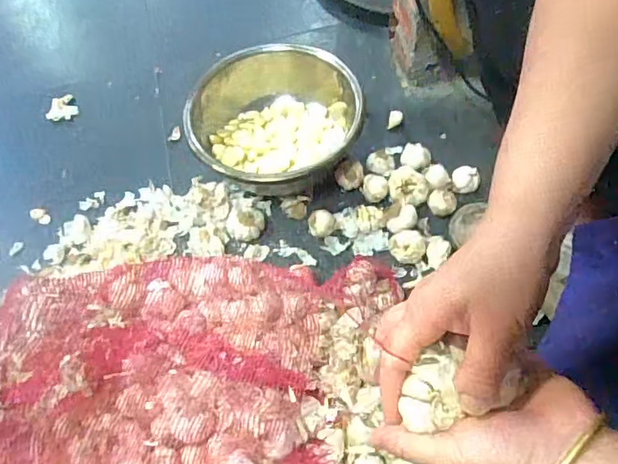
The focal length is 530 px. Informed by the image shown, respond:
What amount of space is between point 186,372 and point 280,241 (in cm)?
23.3

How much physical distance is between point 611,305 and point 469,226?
0.312 m

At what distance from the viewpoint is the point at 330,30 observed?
39.70 inches

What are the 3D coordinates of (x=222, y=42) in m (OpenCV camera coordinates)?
(-0.223, -0.487, 1.360)

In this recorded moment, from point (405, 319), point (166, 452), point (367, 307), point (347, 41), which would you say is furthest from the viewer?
point (347, 41)

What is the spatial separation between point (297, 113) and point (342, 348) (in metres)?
0.422

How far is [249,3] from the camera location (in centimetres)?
131.1

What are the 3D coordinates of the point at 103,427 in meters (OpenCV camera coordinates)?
(-0.243, 0.231, 0.640)

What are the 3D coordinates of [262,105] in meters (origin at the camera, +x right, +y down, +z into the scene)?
(-0.081, -0.220, 0.915)

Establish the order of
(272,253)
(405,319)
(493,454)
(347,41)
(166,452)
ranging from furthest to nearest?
1. (347,41)
2. (272,253)
3. (166,452)
4. (405,319)
5. (493,454)

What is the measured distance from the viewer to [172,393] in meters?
0.638

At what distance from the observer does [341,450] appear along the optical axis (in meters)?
0.600

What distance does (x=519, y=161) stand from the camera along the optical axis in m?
0.311

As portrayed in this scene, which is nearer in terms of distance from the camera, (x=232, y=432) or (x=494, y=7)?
(x=232, y=432)

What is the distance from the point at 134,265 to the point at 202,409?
246 millimetres

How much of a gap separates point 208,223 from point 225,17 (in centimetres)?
73.3

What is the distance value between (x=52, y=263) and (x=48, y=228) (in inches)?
2.87

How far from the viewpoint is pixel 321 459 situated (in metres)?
0.599

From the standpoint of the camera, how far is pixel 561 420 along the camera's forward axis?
0.973 feet

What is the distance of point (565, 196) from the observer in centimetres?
30.2

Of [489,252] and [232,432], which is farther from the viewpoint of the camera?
[232,432]

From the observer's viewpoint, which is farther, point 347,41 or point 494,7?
point 347,41

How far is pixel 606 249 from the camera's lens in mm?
428
